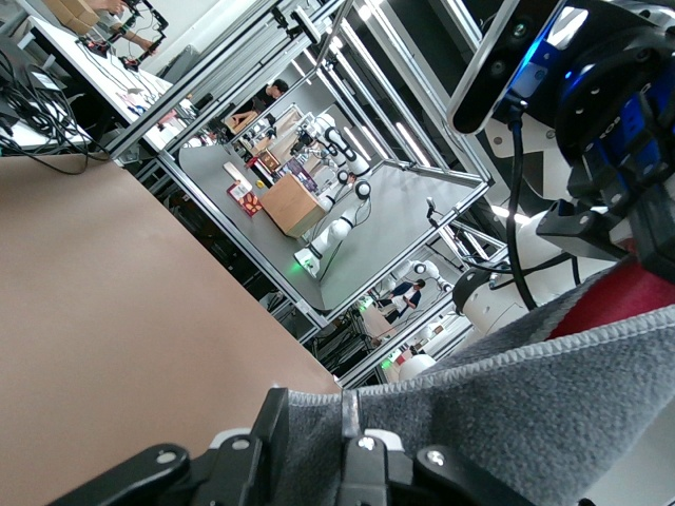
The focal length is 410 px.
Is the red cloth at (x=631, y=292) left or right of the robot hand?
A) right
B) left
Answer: A
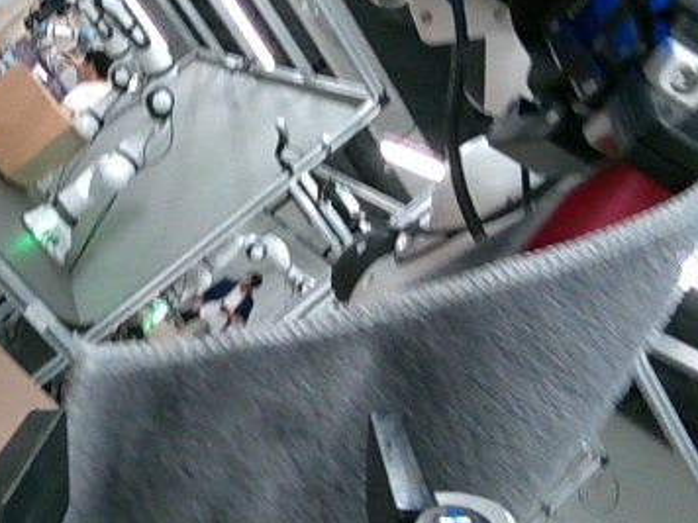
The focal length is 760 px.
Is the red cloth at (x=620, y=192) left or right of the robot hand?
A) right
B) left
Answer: A
